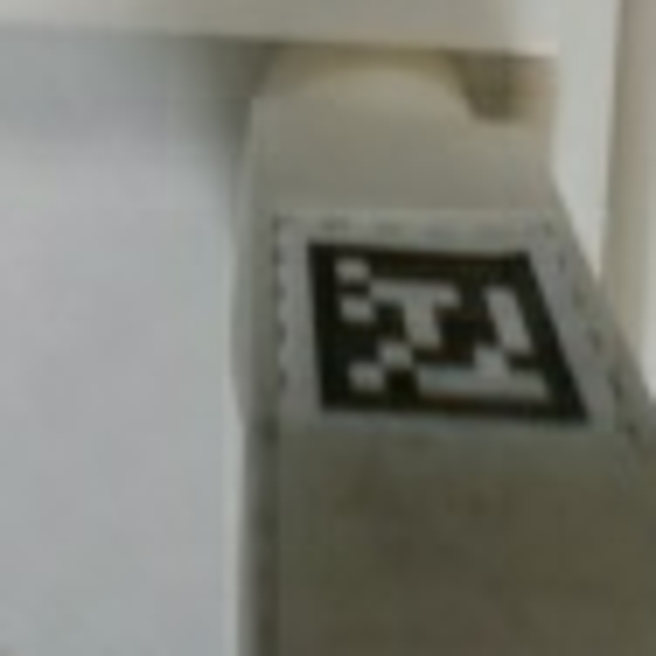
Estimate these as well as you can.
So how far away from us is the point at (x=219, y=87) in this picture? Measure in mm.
142 mm.
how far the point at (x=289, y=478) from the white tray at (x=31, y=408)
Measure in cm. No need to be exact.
9 cm.
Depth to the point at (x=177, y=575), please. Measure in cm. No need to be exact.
16 cm.
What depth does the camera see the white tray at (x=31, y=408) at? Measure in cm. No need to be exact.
15 cm.
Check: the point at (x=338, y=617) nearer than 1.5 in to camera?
No.
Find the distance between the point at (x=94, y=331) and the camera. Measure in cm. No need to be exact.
15 cm.
